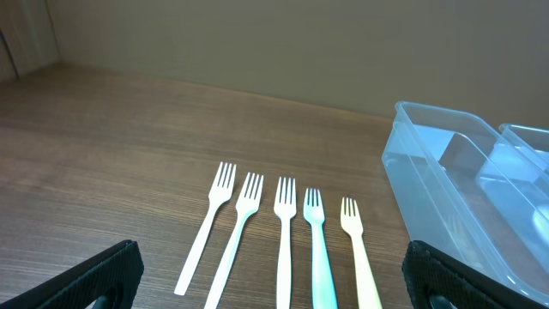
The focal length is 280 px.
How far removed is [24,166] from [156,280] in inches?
9.59

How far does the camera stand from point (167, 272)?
0.256 meters

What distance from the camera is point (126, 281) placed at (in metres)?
0.086

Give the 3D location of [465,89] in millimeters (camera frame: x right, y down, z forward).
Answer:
(391, -135, 567)

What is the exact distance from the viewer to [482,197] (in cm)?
42.2

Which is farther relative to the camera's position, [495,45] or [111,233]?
[495,45]

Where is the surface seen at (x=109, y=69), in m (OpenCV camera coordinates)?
(-0.372, -0.192, 0.619)

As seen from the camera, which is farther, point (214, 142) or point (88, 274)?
point (214, 142)

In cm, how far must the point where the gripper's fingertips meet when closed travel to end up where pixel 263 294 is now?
18.3

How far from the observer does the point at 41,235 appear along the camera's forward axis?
26.8 cm

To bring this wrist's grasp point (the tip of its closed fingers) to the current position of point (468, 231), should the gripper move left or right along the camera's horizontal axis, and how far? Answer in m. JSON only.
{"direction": "right", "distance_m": 0.159}

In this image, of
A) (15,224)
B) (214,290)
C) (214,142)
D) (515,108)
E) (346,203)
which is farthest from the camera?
(515,108)

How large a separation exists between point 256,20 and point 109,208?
42.3 cm

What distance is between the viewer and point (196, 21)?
1.809ft

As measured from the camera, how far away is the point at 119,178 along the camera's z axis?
0.347 meters

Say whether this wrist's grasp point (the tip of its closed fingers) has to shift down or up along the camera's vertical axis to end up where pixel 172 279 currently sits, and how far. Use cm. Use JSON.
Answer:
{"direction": "down", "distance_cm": 7.9}

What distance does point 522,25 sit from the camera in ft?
1.612

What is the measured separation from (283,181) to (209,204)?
0.349ft

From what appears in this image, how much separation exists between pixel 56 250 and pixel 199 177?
16.5 centimetres

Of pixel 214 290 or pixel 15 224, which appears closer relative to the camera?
pixel 214 290

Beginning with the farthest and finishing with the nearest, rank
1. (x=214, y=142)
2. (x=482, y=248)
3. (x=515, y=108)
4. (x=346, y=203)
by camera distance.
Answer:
(x=515, y=108) > (x=214, y=142) > (x=346, y=203) > (x=482, y=248)

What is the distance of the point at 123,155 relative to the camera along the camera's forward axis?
1.260 ft

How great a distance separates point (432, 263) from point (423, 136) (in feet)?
1.381

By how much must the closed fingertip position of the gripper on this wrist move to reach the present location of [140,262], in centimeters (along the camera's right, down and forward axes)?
(-4.6, 0.3, 0.1)

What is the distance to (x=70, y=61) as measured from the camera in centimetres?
62.8

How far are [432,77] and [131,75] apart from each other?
2.095ft

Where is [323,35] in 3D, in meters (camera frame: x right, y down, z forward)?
(0.095, -0.233, 0.541)
